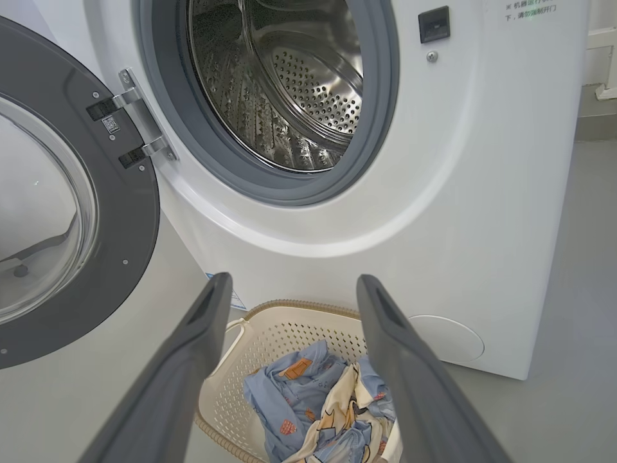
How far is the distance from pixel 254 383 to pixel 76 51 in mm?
493

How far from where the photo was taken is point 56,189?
1.186ft

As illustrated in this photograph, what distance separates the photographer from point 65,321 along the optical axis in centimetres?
41.7

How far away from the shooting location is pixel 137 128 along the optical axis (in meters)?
0.417

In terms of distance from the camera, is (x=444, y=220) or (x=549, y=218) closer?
(x=549, y=218)

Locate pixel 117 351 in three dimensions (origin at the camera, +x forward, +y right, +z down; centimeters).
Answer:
(69.3, -44.0, 27.7)

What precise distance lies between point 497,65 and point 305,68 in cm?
43.4

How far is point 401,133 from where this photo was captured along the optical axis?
0.296 meters

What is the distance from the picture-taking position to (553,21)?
19.1cm

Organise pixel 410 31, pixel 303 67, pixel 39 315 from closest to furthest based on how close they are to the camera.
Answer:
pixel 410 31 < pixel 39 315 < pixel 303 67

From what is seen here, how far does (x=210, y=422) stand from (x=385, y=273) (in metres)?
0.289

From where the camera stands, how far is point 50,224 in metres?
0.376

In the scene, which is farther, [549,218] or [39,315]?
[39,315]

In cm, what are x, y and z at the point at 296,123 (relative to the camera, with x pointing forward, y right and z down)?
(62.9, -2.4, -21.4)

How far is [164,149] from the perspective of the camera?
0.453 metres

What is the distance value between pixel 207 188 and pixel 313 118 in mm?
279

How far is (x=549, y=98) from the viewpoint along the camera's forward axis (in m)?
0.216

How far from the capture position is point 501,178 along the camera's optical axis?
264mm

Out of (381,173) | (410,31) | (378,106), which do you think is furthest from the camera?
(381,173)

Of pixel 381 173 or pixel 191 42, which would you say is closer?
pixel 381 173

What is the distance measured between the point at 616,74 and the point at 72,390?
1.437 meters

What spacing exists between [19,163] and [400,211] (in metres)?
0.437

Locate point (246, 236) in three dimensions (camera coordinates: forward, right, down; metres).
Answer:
(0.485, -0.096, 0.008)
